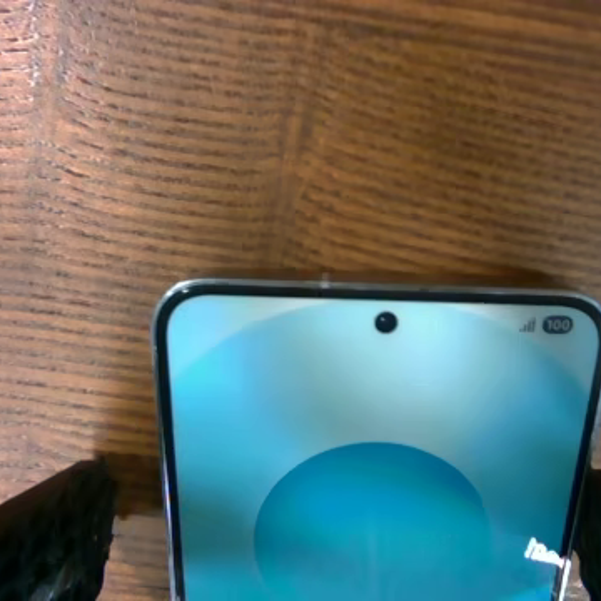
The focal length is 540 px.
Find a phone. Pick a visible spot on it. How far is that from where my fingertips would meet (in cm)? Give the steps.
Where the fingertips would meet: at (345, 493), depth: about 9.5 cm
Phone: at (379, 408), depth: about 8.6 cm
Ahead = object depth - fingertip depth = 8.6 - 9.5 = -0.9 cm
Right of the fingertips: about 0.6 cm
Down from the fingertips: about -1.7 cm
Distance = sqrt(ahead^2 + right^2 + down^2) = sqrt((-0.9)^2 + 0.6^2 + (-1.7)^2) = 2.0 cm
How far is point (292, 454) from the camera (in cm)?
8.8
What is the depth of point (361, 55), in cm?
8.0
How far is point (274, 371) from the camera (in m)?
0.084
